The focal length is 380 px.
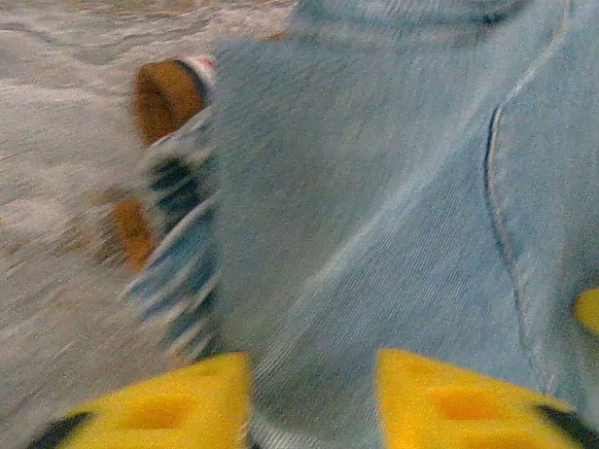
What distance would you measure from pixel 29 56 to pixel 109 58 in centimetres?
2.2

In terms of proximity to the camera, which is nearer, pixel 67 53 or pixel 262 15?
pixel 67 53

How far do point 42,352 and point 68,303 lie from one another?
0.61 inches

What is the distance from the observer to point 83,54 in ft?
0.40

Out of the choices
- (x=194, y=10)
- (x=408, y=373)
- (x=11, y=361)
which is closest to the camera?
(x=408, y=373)

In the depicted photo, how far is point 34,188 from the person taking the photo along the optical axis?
0.375 feet

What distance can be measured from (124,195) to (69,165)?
18mm

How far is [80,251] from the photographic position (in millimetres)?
120

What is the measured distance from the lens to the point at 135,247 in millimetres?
129

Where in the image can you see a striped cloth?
[176, 256]

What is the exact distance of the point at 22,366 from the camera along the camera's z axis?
0.11 meters

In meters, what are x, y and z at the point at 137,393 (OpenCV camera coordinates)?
(-0.030, 0.031, 0.070)

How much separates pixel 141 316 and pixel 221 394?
0.228ft

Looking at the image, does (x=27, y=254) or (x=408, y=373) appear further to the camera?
(x=27, y=254)

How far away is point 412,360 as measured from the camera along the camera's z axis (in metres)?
0.08

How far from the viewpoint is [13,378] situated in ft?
0.36

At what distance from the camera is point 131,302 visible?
128 mm

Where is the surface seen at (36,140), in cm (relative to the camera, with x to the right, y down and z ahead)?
(-8.0, -2.5, 11.5)
